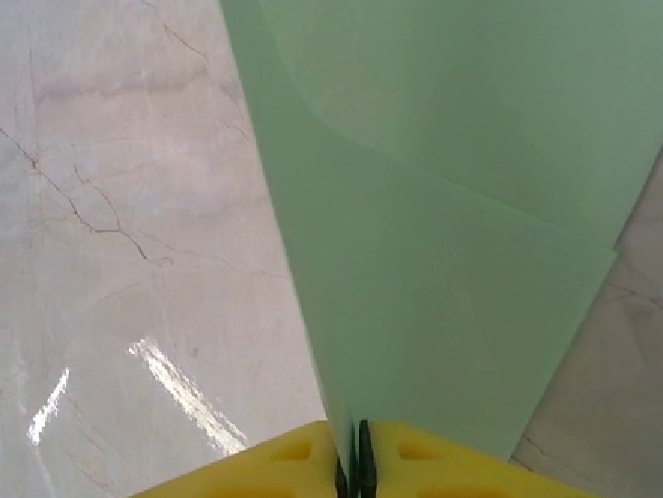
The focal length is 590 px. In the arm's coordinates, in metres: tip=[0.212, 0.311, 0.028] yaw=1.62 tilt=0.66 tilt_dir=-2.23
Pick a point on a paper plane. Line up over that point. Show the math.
Paper plane: pixel (472, 89)
Spot straight below the gripper: (405, 413)
Offset right in the picture ≈ 0.013 m
Offset up in the picture ≈ 0.057 m
Picture right, in the arm's axes = (cos(yaw), sin(yaw)) = (cos(1.62), sin(1.62)) = (-0.049, 0.999)
Picture up, in the arm's axes = (-sin(yaw), cos(yaw)) = (-0.999, -0.049)
Move = offset right × picture right + offset up × picture up = 0.013 × (-0.049, 0.999) + 0.057 × (-0.999, -0.049) = (-0.058, 0.010) m
Goal = tip + move = (0.212, 0.311) + (-0.058, 0.010) = (0.154, 0.321) m
Length of the move = √((-0.058)² + 0.010²) = 0.059 m
Lined up before moving (within 0.02 m)? 0.059 ≥ 0.02, so no
